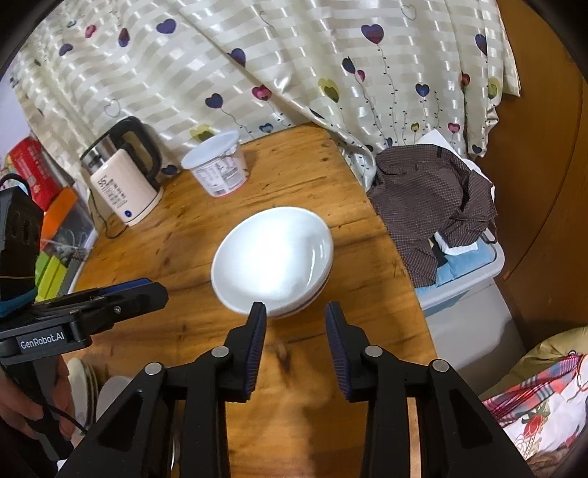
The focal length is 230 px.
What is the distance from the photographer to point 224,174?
35.9 cm

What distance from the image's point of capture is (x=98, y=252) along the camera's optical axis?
0.476 meters

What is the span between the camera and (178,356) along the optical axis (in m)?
0.223

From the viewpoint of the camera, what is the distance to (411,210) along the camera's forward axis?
520mm

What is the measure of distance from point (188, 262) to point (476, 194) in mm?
630

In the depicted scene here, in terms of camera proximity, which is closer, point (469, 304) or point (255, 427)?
point (255, 427)

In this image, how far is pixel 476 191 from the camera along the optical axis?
1.329 feet

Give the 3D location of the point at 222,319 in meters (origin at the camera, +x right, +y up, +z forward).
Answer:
(-0.081, -0.079, 0.240)

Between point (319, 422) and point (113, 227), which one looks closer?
point (319, 422)

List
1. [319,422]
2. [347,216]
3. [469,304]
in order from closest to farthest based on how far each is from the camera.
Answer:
[319,422] < [347,216] < [469,304]

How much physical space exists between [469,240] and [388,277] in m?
0.452

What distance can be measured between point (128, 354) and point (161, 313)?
9.2 centimetres

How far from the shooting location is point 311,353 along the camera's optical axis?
19.0 centimetres

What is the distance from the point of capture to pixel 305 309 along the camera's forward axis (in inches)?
8.64

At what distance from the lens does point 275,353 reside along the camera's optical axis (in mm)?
199

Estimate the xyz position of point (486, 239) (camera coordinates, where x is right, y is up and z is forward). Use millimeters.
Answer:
(603, 33, 514)

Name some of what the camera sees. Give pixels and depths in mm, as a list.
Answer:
- kettle (123, 184): 403 mm
- striped curtain (279, 62): 346 mm
- pale storage box (470, 286): 475 mm
- white bowl (274, 259): 225 mm
- brown checked cloth (430, 198): 480 mm
- white lidded tub (218, 165): 341 mm

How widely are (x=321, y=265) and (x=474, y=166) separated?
673 mm
